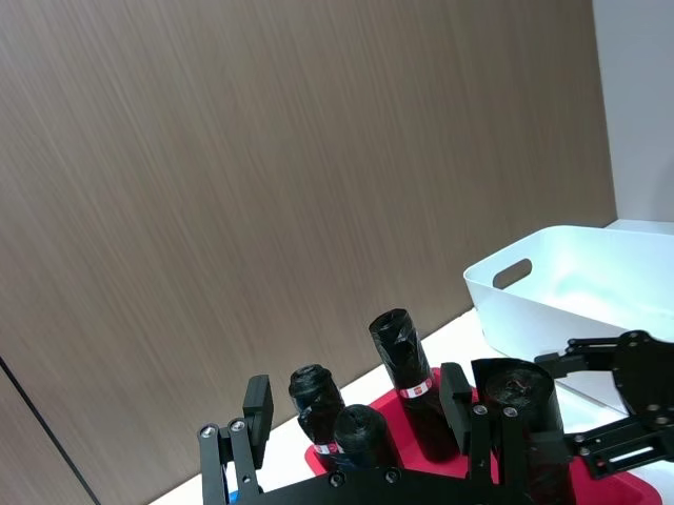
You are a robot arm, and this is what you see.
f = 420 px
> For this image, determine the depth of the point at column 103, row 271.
Around 46.0 cm.
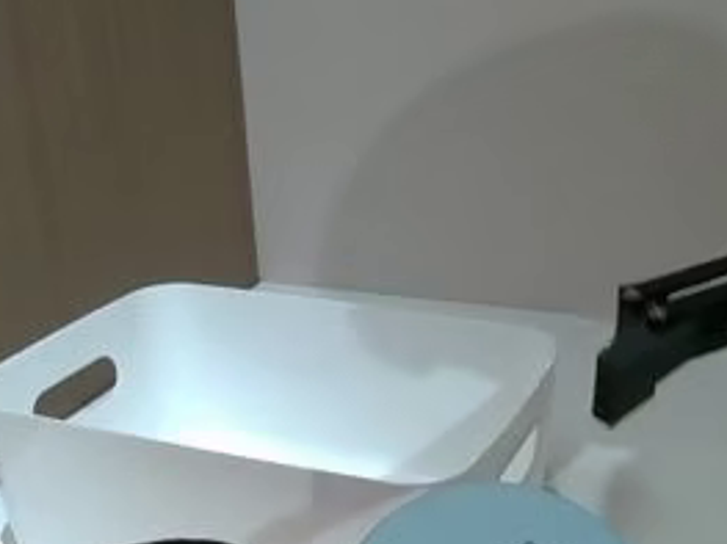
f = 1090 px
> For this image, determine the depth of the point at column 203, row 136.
Around 97.3 cm.
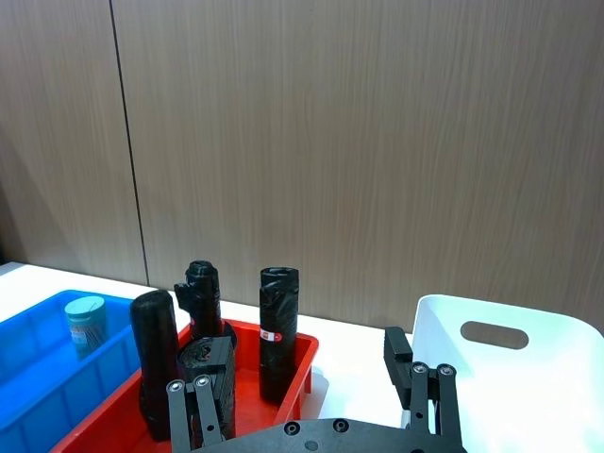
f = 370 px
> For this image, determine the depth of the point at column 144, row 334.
Around 36.0 cm.
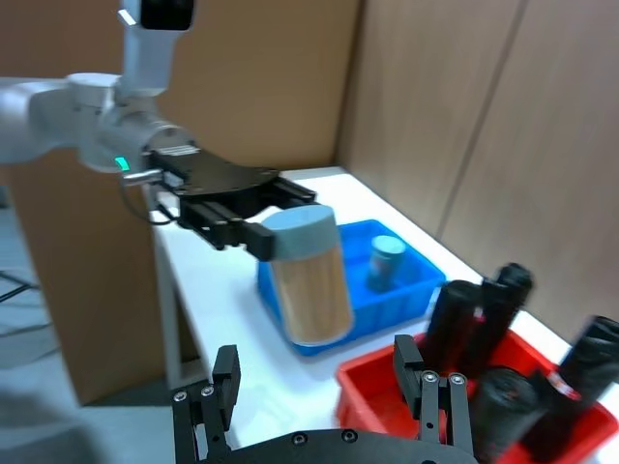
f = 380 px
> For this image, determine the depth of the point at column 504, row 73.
Around 59.0 cm.
